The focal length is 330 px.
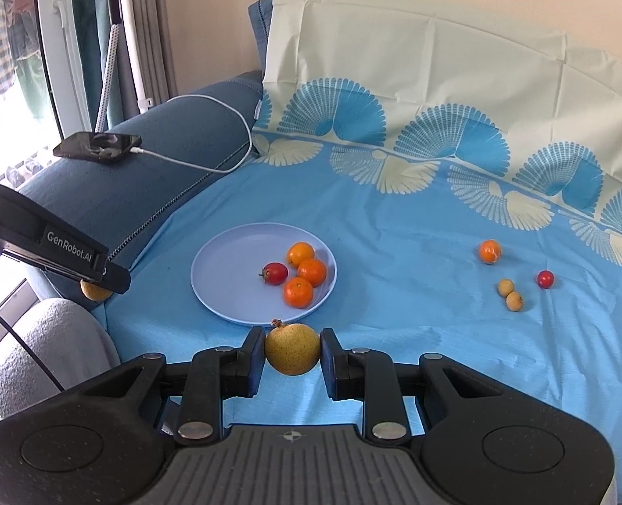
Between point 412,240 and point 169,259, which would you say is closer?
point 169,259

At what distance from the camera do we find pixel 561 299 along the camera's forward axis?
1.370ft

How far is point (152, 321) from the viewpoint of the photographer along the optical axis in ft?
1.235

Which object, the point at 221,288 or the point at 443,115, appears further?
the point at 443,115

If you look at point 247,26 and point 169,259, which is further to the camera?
point 247,26

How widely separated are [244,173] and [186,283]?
12.41 inches

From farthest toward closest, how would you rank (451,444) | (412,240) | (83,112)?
(83,112)
(412,240)
(451,444)

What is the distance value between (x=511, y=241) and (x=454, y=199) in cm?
15.1

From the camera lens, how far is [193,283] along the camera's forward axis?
0.398 metres

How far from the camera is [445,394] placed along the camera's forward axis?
70mm

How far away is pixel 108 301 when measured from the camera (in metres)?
0.399

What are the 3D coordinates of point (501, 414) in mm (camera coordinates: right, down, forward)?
(42, 35, 57)

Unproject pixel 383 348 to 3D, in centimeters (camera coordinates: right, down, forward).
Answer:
(8.2, 10.6, 35.1)

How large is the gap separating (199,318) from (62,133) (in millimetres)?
1060

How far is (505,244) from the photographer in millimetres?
518

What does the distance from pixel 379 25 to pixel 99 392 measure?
78.5cm

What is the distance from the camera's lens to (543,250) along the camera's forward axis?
50.5 centimetres

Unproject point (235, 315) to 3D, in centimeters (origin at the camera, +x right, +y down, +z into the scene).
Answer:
(-9.2, 7.7, 39.1)

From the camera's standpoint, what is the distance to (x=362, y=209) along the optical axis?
582 mm

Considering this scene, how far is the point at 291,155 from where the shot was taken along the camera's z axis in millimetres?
743

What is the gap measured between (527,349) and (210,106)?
2.322 feet

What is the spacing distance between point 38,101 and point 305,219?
2.130 meters

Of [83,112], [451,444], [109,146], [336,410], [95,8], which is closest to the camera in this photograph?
[451,444]
